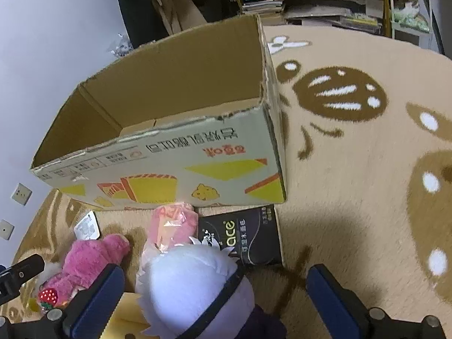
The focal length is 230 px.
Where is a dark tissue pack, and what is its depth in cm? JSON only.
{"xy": [246, 241], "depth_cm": 16.5}
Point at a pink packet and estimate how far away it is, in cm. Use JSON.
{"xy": [176, 222], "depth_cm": 19.2}
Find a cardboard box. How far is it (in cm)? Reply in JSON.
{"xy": [179, 148], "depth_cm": 13.4}
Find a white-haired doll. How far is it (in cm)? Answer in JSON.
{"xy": [202, 300], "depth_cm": 11.0}
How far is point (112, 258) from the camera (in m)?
0.19
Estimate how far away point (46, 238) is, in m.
0.31
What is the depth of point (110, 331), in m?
0.11
